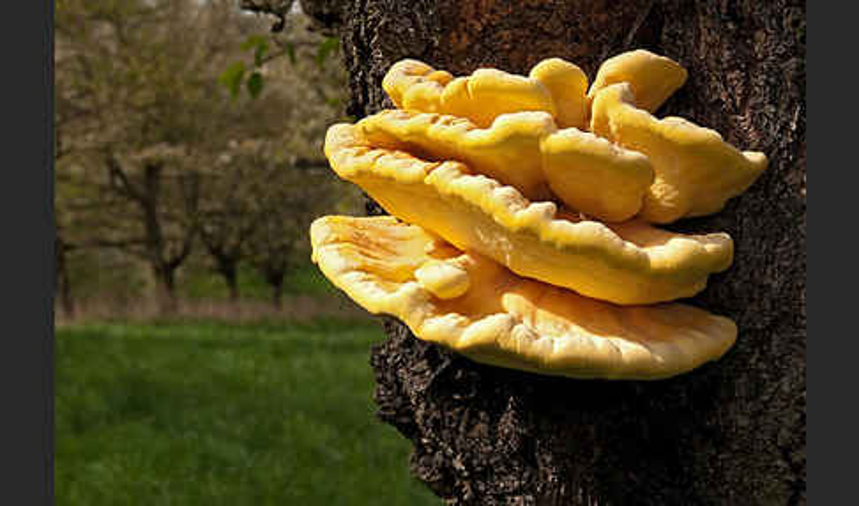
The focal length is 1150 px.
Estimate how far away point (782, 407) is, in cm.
84.6
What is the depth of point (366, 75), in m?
1.000
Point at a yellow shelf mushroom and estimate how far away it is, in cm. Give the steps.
Location: (516, 230)
Endpoints: (333, 167), (732, 248)
Apparent size = √((732 - 333)² + (248 - 167)²) = 407 px
Physical size ≈ 28.1 cm
Distance = focal length · physical size / apparent size = 1150 · 28.1 / 407 = 79.4 cm
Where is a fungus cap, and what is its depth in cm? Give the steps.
Location: (509, 308)
Endpoints: (315, 252), (722, 354)
Apparent size = √((722 - 315)² + (354 - 252)²) = 420 px
Physical size ≈ 28.9 cm
Distance = focal length · physical size / apparent size = 1150 · 28.9 / 420 = 79.1 cm
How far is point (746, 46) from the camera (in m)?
0.849
